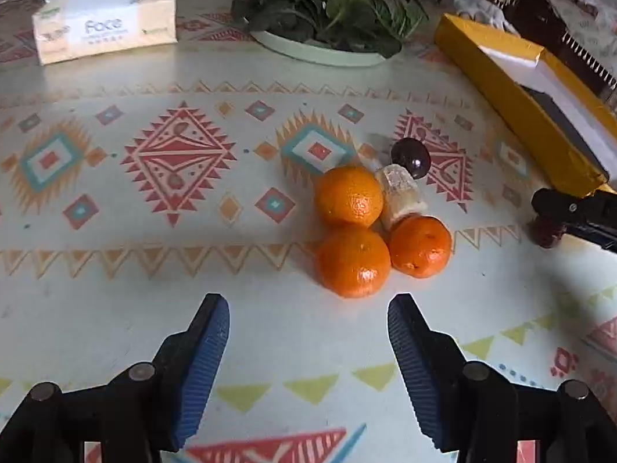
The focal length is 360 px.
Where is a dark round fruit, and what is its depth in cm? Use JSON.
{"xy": [408, 153], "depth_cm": 22.3}
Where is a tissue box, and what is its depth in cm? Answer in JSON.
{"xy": [111, 14], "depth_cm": 24.6}
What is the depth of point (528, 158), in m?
0.29
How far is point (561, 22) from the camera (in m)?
1.10
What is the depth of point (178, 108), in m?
0.24
